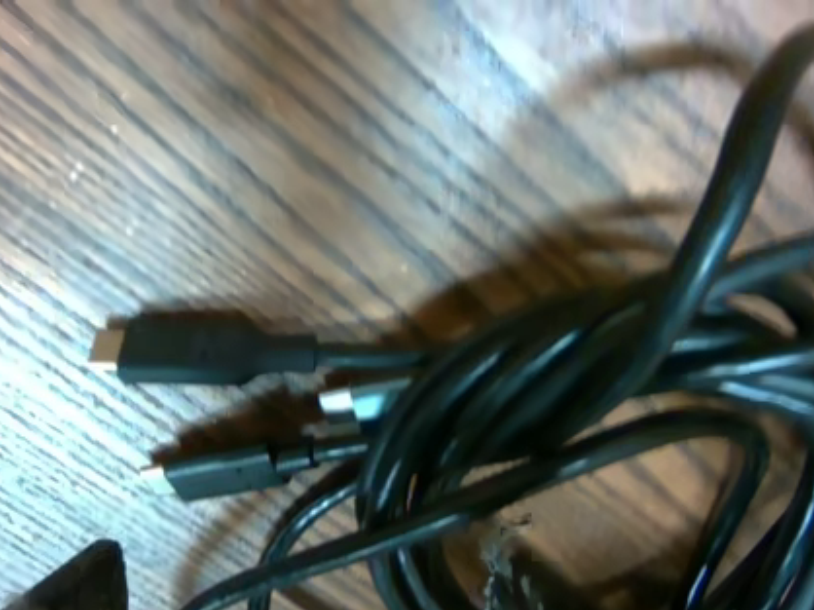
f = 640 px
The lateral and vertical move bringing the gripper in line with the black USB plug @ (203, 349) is 2 cm to the left and 2 cm up.
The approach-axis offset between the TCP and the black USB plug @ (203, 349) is 3 cm.
